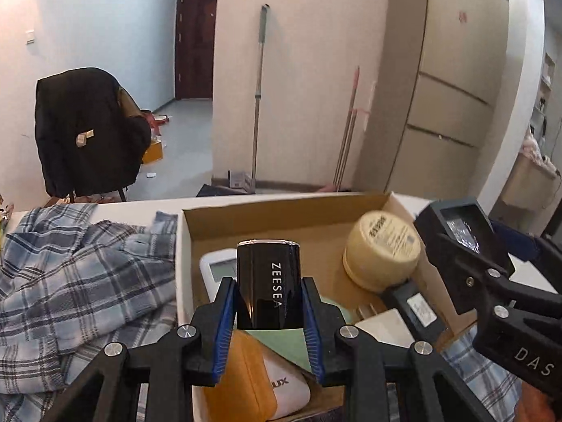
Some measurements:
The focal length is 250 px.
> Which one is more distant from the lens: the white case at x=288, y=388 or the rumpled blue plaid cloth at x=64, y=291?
rumpled blue plaid cloth
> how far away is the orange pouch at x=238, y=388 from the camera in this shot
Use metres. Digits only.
0.116
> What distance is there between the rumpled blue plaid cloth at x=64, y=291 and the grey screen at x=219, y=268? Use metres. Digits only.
0.150
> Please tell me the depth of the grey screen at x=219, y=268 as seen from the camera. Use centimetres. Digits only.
20.3
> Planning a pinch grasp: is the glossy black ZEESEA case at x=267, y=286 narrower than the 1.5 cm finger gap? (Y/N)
N
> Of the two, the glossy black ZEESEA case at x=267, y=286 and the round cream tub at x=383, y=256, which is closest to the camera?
glossy black ZEESEA case
